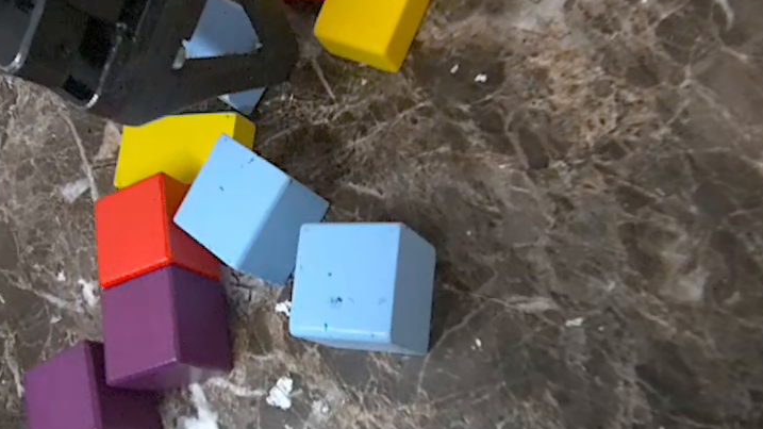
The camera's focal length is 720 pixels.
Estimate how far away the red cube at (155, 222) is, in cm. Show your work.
Actual size: about 2.8 cm
Opposite edges: (151, 177), (160, 269)
Size in the image = sqrt((160 - 151)^2 + (269 - 177)^2) = 92 px
Distance = focal length * actual size / size in the image = 720 * 2.8 / 92 = 21.9 cm
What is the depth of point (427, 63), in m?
0.226
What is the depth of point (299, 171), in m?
0.240
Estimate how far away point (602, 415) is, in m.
0.182
